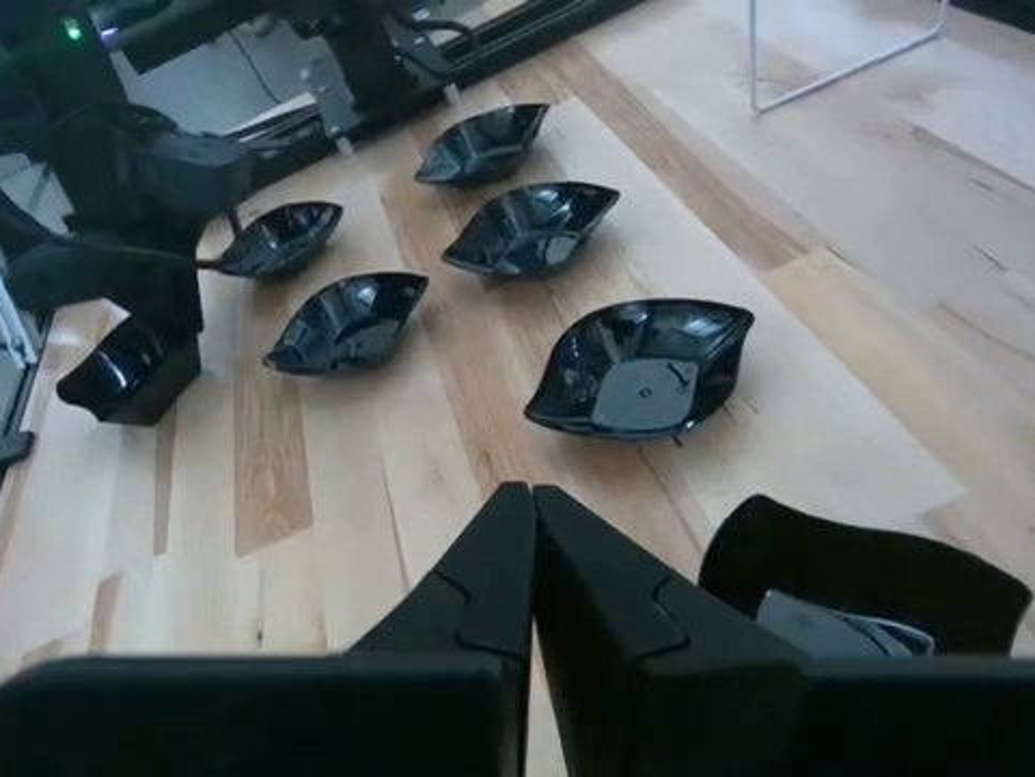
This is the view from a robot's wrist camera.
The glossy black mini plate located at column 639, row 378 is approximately 8cm in width.
